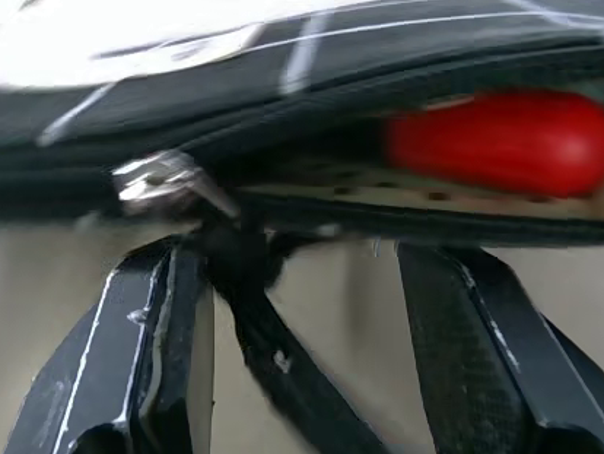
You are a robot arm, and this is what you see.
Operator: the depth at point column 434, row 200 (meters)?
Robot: I'd say 0.077 meters.
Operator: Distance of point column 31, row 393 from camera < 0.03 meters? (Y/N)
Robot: N
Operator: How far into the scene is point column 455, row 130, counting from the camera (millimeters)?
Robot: Its depth is about 74 millimeters.
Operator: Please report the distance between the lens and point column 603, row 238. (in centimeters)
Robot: That's 7.6 centimeters.
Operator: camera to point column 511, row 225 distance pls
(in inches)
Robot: About 3.0 inches.
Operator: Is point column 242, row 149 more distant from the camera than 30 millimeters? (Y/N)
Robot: Y
